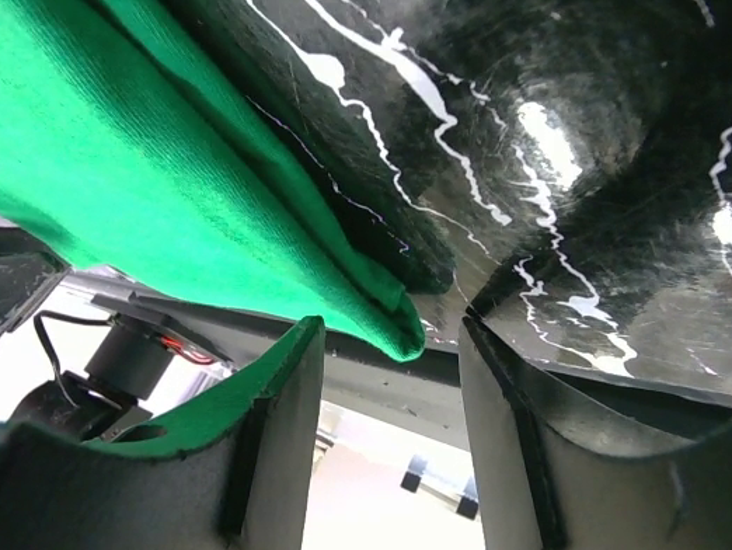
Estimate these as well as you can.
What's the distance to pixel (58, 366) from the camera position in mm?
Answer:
Approximately 499 mm.
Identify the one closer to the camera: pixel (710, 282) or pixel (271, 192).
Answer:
Pixel (710, 282).
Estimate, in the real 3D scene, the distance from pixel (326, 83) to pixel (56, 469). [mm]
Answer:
Approximately 65 mm.
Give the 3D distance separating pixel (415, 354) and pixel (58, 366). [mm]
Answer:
Approximately 454 mm.
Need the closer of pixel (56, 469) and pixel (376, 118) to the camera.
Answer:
Pixel (56, 469).
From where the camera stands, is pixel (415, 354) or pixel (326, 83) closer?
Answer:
Pixel (326, 83).
